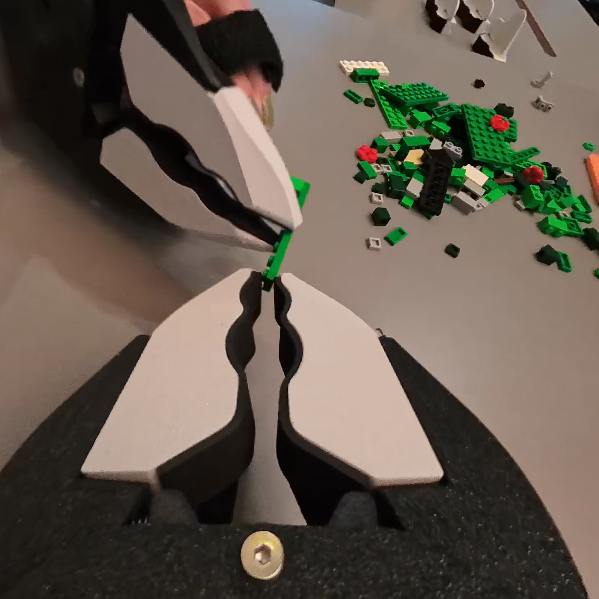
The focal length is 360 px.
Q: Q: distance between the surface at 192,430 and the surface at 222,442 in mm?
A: 6 millimeters
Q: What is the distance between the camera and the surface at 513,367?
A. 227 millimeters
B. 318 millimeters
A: A. 227 millimeters
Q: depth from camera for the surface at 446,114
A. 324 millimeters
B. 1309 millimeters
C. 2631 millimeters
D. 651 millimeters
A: A. 324 millimeters
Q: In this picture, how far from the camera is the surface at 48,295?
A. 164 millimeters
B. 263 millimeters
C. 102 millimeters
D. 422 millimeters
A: A. 164 millimeters
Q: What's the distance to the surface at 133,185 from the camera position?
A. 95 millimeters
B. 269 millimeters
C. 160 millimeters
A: C. 160 millimeters
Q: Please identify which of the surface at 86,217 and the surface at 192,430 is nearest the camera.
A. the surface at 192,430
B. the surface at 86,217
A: A. the surface at 192,430
